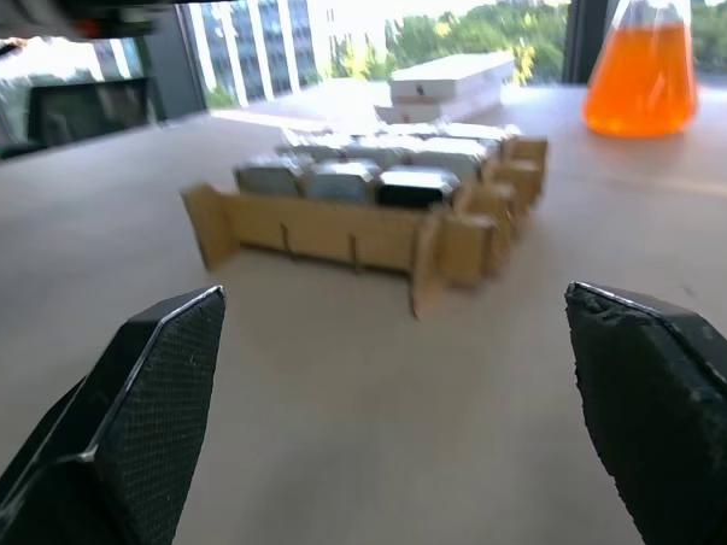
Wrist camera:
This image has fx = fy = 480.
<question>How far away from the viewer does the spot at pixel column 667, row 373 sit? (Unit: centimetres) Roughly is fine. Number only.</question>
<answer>7</answer>
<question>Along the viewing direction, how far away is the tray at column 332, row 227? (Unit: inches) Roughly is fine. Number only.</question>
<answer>10</answer>
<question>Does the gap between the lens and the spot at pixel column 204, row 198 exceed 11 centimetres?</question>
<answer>Yes.</answer>
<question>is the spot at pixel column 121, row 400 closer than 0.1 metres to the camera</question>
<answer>Yes.</answer>
